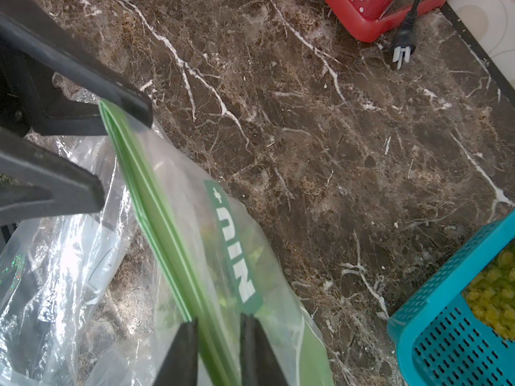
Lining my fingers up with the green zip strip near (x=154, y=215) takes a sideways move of 2.4 cm left.
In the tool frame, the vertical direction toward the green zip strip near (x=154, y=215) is up.
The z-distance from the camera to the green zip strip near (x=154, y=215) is 10.6 cm.
